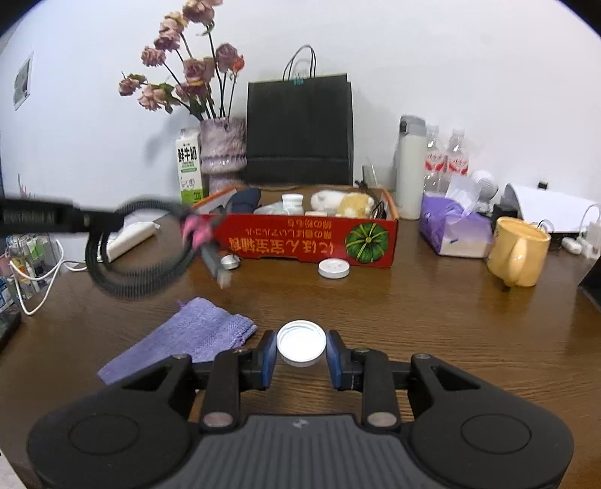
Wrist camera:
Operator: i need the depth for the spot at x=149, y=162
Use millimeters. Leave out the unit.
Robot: 843
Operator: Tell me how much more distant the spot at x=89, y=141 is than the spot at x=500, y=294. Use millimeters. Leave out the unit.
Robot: 563
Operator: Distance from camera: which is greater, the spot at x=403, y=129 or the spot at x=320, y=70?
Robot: spot at x=320, y=70
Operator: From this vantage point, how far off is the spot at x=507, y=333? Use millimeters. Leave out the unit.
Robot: 237
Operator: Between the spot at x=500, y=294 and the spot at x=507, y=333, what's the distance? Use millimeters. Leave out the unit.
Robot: 86
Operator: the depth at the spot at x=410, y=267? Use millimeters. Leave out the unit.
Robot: 378
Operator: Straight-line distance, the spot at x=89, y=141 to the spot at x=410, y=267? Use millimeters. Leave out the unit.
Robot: 1306
